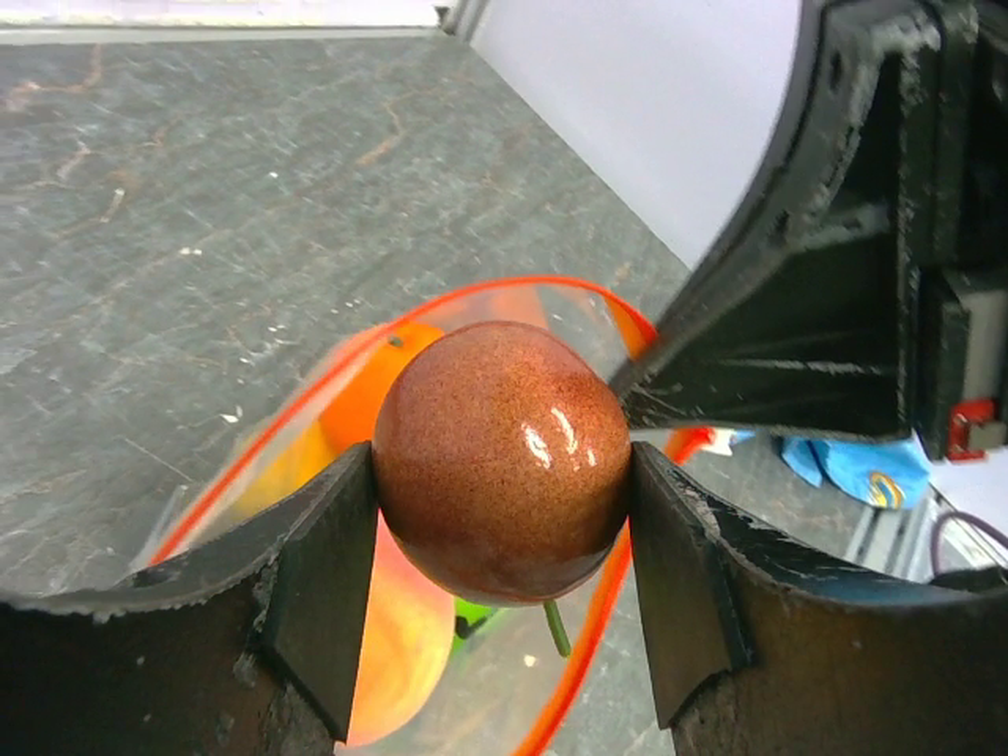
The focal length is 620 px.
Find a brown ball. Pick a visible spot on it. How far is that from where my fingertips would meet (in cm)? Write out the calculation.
Where the fingertips would meet: pixel (503, 456), depth ≈ 14.9 cm
Brown ball: pixel (501, 437), depth ≈ 11.8 cm
Forward = object depth - fingertip depth = 11.8 - 14.9 = -3.1 cm
Right of the fingertips ≈ 0.0 cm
Down from the fingertips ≈ -0.8 cm
Total distance = sqrt(forward^2 + right^2 + down^2) = sqrt((-3.1)^2 + 0.0^2 + (-0.8)^2) = 3.2 cm
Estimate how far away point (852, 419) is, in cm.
15.9
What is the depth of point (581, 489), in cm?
12.0
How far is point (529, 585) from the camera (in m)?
0.122
